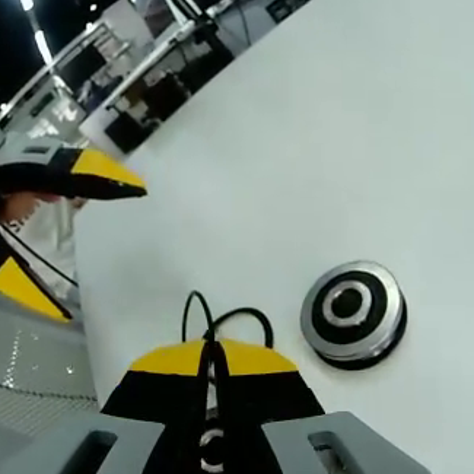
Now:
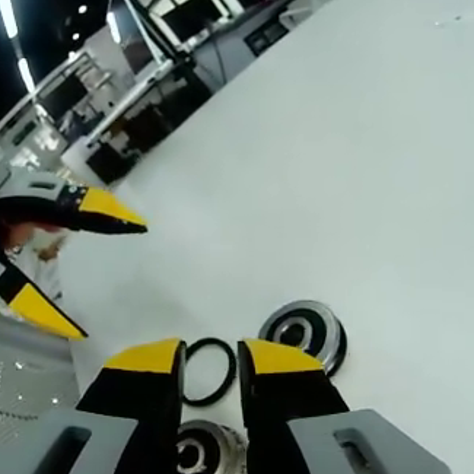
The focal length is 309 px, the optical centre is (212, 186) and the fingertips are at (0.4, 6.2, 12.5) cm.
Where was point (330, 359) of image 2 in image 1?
[390, 335]
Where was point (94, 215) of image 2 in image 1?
[87, 177]
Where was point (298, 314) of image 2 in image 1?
[354, 277]
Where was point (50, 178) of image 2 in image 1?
[46, 142]
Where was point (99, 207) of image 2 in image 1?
[93, 169]
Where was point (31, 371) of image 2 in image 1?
[46, 341]
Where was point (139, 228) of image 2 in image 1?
[137, 190]
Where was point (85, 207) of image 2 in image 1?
[78, 170]
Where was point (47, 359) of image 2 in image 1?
[59, 330]
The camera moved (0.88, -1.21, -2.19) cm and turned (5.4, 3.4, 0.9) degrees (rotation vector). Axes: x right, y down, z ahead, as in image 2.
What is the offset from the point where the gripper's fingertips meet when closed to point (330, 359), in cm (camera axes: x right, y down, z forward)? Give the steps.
In image 1: (390, 335)
Lens distortion: too large to triangulate
Depth by eye ≈ 11.2 cm
Right of the camera ≈ 5.1 cm
Down from the camera ≈ 7.5 cm
From the fingertips = (right, down, depth) − fingertips = (5.1, 7.5, 11.2) − (0.4, 6.2, 12.5) = (4.7, 1.3, -1.3) cm
Between the fingers? maybe
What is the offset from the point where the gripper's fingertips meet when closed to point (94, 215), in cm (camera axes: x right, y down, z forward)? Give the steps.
In image 1: (87, 177)
Lens distortion: too large to triangulate
Depth by eye ≈ 19.2 cm
Right of the camera ≈ -7.8 cm
Down from the camera ≈ 1.9 cm
From the fingertips = (right, down, depth) − fingertips = (-7.8, 1.9, 19.2) − (0.4, 6.2, 12.5) = (-8.2, -4.3, 6.7) cm
Between the fingers? no
